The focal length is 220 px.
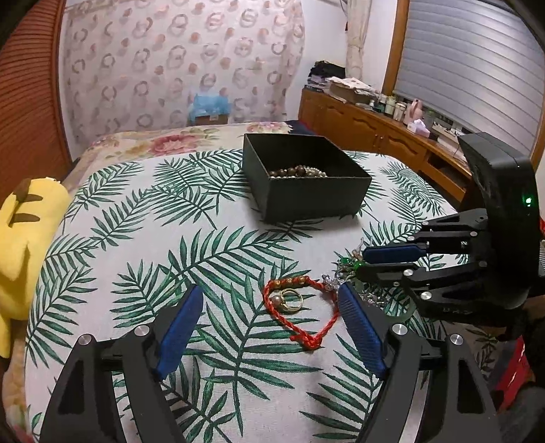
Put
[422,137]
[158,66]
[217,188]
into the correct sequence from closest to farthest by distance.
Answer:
1. [217,188]
2. [422,137]
3. [158,66]

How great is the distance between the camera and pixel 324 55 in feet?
5.93

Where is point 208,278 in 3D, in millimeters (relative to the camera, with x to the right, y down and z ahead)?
(-54, 48, 176)

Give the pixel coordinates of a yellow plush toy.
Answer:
(22, 236)

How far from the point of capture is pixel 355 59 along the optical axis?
5.275 ft

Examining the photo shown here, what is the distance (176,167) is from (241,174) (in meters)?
0.10

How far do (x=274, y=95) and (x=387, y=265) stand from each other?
223.9 centimetres

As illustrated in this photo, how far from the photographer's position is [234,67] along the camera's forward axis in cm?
165.9

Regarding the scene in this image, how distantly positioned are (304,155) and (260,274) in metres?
0.22

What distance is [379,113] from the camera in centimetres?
149.3

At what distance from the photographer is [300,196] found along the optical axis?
0.22 metres

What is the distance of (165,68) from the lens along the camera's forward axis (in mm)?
1396

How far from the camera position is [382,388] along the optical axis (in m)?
0.05

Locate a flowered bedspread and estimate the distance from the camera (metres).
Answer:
(158,142), 1.057 metres

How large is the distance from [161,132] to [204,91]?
86.7 cm

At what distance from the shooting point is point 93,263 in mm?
161

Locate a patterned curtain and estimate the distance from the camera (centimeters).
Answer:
[183, 59], 142.1 centimeters

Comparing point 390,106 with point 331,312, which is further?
point 390,106

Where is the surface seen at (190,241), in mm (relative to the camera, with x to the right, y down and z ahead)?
(-81, 19, 203)

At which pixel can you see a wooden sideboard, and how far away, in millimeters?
(371,126), 1413 millimeters

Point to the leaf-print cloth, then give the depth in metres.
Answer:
[165, 236], 0.203 metres

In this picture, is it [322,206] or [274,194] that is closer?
[274,194]
